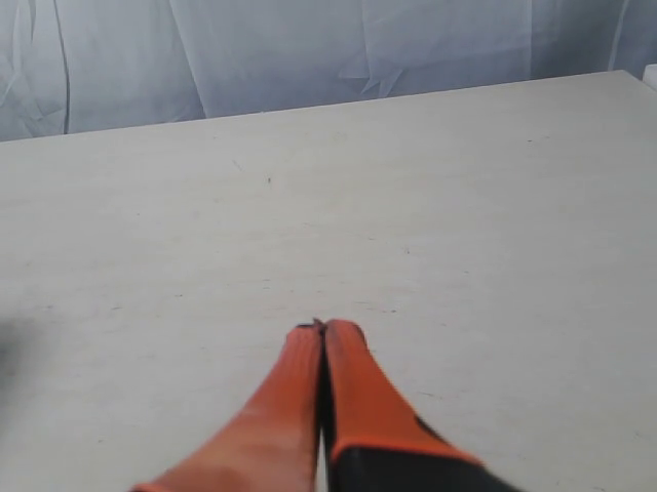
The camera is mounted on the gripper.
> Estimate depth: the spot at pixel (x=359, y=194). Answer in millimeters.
~481 millimeters
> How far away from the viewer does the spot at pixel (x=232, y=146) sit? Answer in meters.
~0.601 meters
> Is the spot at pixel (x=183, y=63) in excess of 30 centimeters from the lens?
yes
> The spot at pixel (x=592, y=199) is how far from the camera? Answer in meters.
~0.430 meters
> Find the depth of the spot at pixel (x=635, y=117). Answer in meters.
~0.533 meters
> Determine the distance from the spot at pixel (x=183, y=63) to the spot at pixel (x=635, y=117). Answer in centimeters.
~56.2 centimeters
